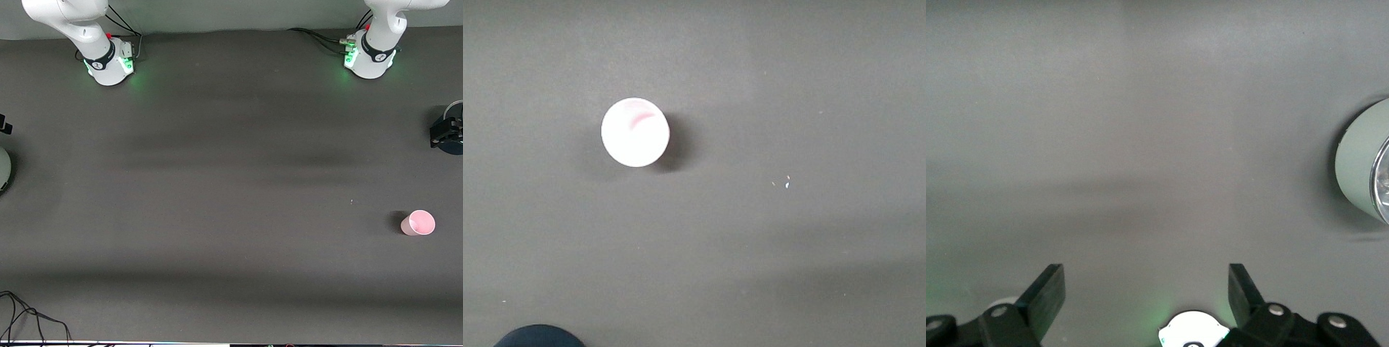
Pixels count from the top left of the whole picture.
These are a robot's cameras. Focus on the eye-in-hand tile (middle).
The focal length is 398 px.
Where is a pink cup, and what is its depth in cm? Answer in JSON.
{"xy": [635, 133], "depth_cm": 47.1}
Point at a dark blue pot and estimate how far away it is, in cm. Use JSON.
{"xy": [539, 346], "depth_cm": 55.7}
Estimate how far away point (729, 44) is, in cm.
50.4
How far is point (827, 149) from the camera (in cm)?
53.5
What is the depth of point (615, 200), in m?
0.554
